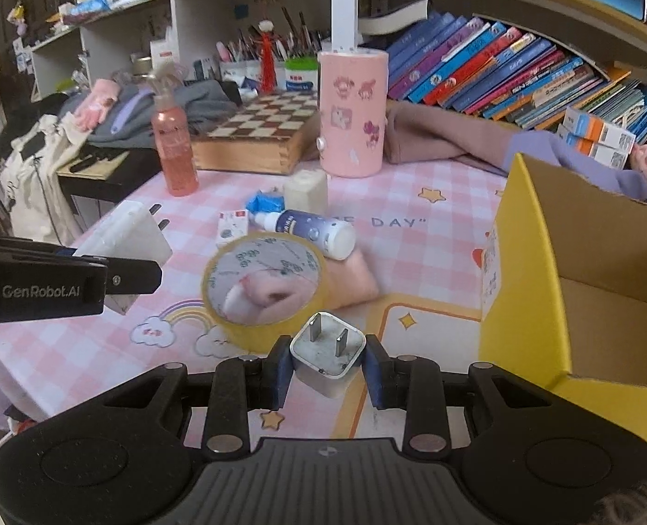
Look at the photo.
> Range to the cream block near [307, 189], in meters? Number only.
0.329
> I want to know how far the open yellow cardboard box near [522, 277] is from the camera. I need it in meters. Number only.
0.190
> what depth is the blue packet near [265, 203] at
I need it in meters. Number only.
0.368
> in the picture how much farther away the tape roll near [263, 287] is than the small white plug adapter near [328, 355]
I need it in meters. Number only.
0.147
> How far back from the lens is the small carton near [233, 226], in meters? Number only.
0.344
